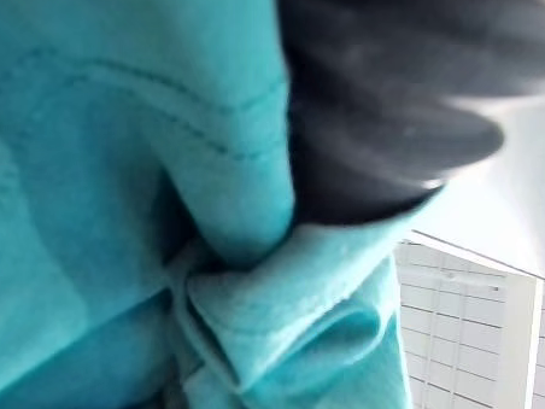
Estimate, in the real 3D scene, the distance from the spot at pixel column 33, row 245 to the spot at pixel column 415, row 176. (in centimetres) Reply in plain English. The segment joining the spot at pixel column 33, row 245 and the spot at pixel column 415, row 176 has a length of 6.8 cm.
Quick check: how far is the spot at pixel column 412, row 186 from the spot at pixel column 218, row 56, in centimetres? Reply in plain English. The spot at pixel column 218, row 56 lies at a distance from the spot at pixel column 412, row 186 of about 3.9 cm.
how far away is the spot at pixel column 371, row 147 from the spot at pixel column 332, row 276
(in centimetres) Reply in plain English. The vector from the spot at pixel column 332, row 276 to the spot at pixel column 371, row 147 has a length of 2.3 cm.
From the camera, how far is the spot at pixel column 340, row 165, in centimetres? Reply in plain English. The spot at pixel column 340, row 165 sits 6.4 cm from the camera.
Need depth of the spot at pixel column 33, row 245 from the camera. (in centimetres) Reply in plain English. The estimated depth of the spot at pixel column 33, row 245 from the camera is 6.1 cm.
